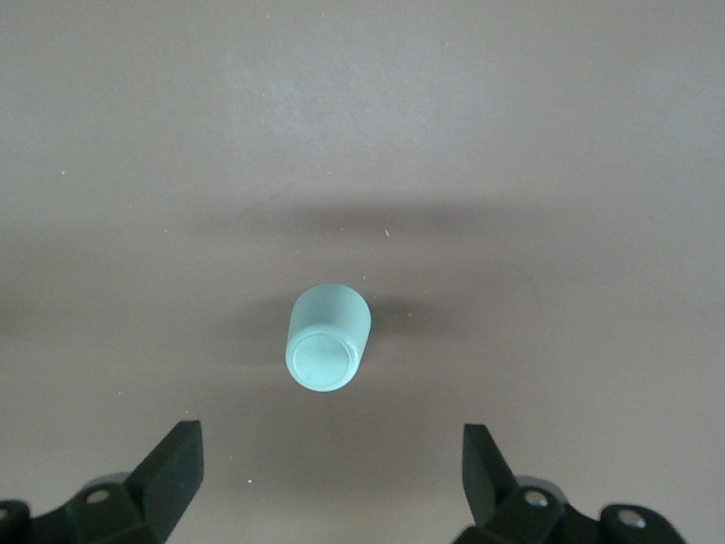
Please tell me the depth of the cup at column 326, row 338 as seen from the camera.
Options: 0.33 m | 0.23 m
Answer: 0.33 m
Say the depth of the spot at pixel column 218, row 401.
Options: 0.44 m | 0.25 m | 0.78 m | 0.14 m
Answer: 0.44 m
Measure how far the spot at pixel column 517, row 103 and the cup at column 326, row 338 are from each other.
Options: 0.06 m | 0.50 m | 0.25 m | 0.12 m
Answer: 0.25 m
